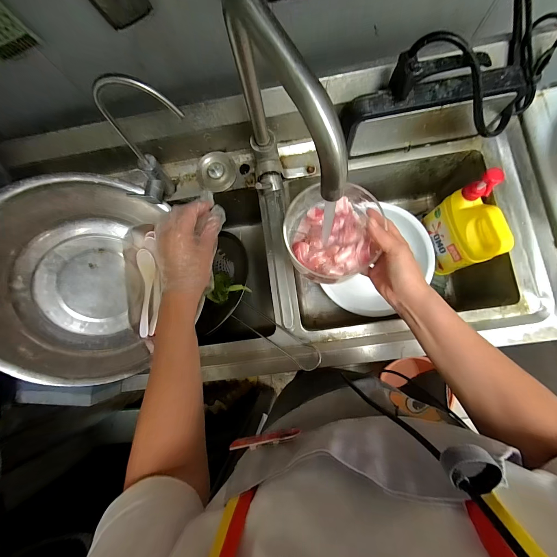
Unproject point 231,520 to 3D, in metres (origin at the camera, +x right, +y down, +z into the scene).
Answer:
(-0.036, 0.187, 0.202)

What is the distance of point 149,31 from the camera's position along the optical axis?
1.427 ft

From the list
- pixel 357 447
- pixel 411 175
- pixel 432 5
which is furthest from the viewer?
pixel 411 175

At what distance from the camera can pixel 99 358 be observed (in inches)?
20.60

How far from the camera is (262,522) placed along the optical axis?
19.3 centimetres

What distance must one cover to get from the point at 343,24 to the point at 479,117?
296 millimetres

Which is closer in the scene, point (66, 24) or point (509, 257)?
point (66, 24)

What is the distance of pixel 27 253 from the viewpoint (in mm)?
483

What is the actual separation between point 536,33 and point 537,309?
457 mm

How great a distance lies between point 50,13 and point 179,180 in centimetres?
28.2

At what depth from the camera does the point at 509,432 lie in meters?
0.26

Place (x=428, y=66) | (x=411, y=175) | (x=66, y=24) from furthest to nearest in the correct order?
(x=411, y=175) > (x=66, y=24) > (x=428, y=66)

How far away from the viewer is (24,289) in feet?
1.59

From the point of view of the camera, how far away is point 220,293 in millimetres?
556

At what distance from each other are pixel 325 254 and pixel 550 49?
19.00 inches

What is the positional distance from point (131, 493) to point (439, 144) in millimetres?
726

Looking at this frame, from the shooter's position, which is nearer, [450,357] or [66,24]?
[450,357]

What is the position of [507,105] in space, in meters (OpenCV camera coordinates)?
(0.393, -0.298, 0.447)

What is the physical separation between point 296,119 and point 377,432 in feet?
1.77

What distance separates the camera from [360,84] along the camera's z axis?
0.45 m

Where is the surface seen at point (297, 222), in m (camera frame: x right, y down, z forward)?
(0.032, -0.093, 0.431)

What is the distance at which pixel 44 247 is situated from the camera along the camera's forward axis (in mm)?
507

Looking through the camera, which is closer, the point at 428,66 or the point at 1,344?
the point at 428,66
